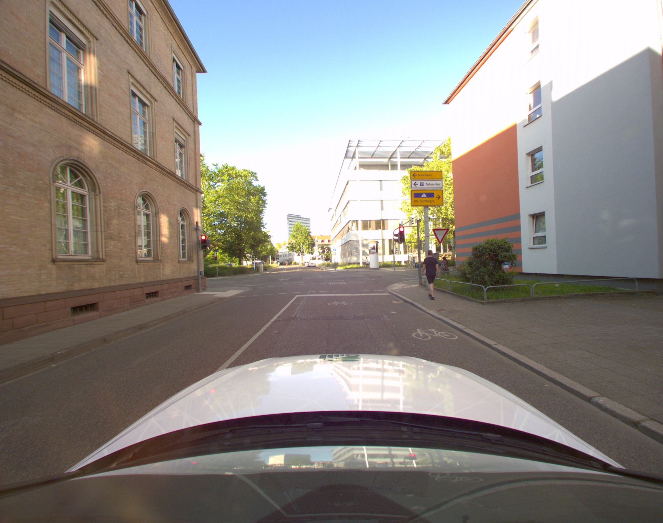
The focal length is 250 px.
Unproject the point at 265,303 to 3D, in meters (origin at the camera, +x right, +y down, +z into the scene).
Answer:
(-2.77, 1.67, 9.71)

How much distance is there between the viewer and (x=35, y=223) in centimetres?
596

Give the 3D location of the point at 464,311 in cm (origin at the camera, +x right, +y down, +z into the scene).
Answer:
(354, 140, 685)

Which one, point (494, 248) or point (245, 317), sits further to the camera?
point (494, 248)

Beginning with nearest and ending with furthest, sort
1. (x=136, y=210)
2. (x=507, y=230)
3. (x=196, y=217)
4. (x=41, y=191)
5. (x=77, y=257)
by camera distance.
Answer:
(x=41, y=191), (x=77, y=257), (x=136, y=210), (x=507, y=230), (x=196, y=217)

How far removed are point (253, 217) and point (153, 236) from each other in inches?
914

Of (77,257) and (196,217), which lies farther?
(196,217)

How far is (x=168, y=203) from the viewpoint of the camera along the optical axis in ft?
38.5

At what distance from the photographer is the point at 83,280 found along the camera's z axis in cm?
717

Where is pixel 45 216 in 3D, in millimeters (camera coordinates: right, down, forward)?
(-7268, -1070, 6197)

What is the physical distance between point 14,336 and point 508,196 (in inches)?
702

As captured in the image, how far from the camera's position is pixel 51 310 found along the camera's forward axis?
6190 millimetres

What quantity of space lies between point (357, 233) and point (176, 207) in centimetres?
3686

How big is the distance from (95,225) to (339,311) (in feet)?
26.5

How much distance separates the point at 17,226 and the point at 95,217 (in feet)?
7.33

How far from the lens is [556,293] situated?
7.68m

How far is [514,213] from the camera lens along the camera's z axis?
12.2 meters

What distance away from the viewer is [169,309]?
350 inches

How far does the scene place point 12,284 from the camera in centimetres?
548

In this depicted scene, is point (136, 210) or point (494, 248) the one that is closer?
point (494, 248)

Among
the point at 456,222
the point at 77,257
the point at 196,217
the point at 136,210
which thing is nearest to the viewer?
the point at 77,257

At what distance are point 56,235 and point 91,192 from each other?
77.0 inches

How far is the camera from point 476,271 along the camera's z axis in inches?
354
